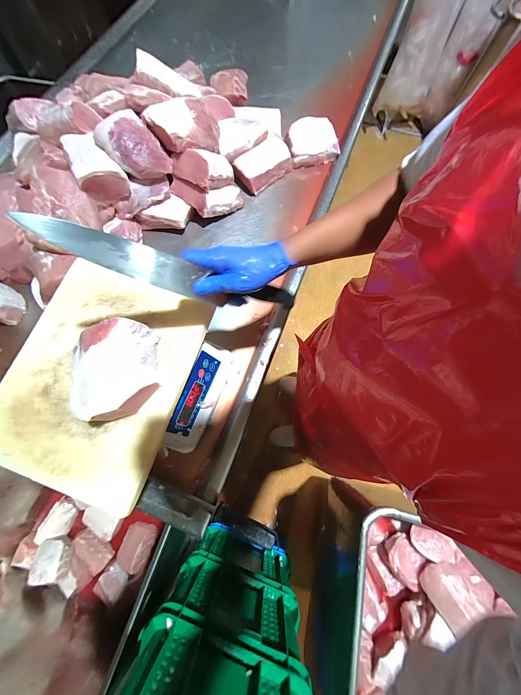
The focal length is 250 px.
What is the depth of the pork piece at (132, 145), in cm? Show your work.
Opposite edges: (106, 117), (161, 178)
Actual span ≈ 20.0 cm
Apparent span = √((161 - 106)² + (178 - 117)²) = 82 px
Depth = focal length × actual span / apparent span = 250 × 20.0 / 82 = 61.0 cm
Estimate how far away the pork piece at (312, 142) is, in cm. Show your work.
Opposite edges: (286, 142), (338, 142)
Actual span ≈ 16.5 cm
Apparent span = 338 - 286 = 52 px
Depth = focal length × actual span / apparent span = 250 × 16.5 / 52 = 79.3 cm
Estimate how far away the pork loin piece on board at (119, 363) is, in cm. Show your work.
Opposite edges: (114, 317), (114, 420)
Actual span ≈ 16.1 cm
Apparent span = 420 - 317 = 103 px
Depth = focal length × actual span / apparent span = 250 × 16.1 / 103 = 39.1 cm
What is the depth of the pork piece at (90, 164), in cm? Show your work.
Opposite edges: (65, 134), (121, 201)
Actual span ≈ 21.7 cm
Apparent span = √((121 - 65)² + (201 - 134)²) = 87 px
Depth = focal length × actual span / apparent span = 250 × 21.7 / 87 = 62.4 cm
